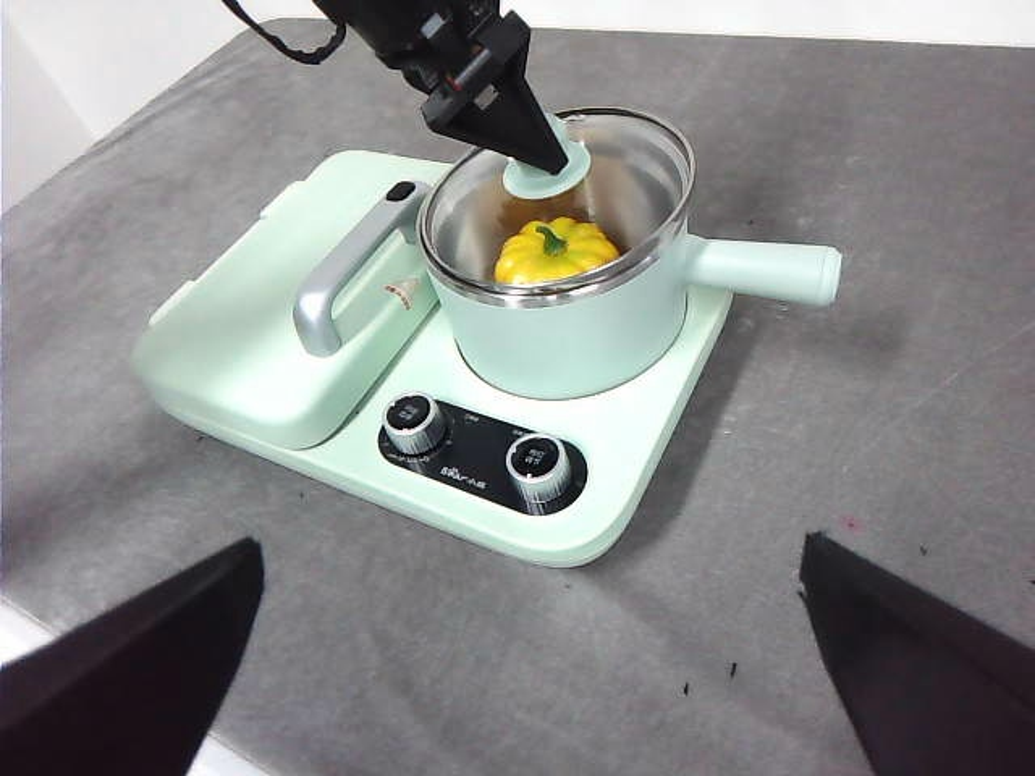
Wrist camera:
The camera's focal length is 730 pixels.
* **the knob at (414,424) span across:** 3.3 cm
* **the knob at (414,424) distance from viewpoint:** 42.4 cm
